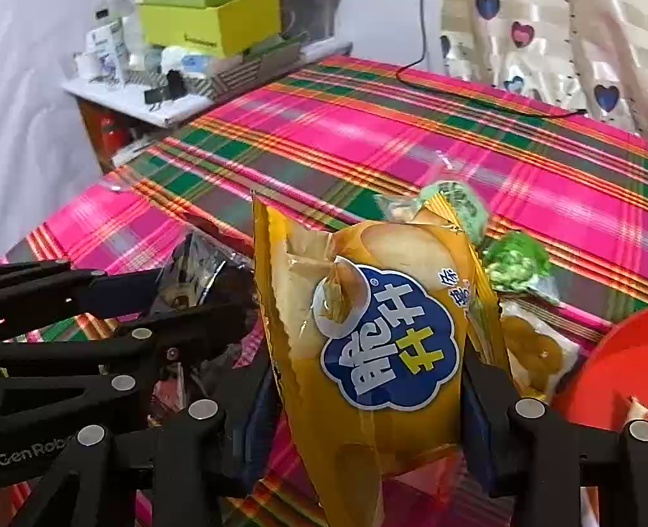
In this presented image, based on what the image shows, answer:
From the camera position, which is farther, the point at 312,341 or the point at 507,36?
the point at 507,36

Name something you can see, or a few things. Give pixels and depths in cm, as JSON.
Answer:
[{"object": "yellow chip bag", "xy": [385, 346], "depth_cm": 9.3}]

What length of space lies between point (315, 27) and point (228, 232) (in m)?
0.662

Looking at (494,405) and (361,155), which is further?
(361,155)

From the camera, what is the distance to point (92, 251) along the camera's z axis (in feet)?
1.120

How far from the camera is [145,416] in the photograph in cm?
9.8

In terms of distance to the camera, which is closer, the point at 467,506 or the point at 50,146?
the point at 467,506

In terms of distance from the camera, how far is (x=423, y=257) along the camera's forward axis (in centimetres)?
11.3

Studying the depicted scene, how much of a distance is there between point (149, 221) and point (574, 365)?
382mm

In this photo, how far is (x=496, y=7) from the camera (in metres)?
0.476

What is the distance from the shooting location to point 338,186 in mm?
374

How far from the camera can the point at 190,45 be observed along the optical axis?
1.926ft

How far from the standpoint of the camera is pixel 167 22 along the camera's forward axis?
0.577 meters

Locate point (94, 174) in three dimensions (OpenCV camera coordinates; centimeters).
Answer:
(-77.6, -27.6, 112.9)

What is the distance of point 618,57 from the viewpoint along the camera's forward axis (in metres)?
0.401

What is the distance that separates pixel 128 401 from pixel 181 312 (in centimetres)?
5.0

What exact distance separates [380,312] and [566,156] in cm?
42.3

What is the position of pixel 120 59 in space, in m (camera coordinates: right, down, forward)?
(-0.450, -0.422, 0.680)
